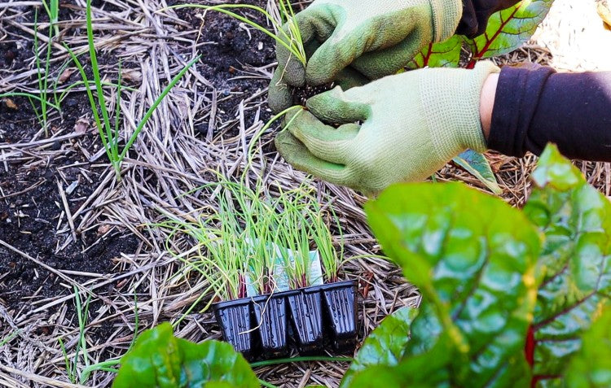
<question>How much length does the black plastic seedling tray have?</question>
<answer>approx. 12.9 cm</answer>
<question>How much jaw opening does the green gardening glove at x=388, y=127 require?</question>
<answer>approx. 8.9 cm</answer>
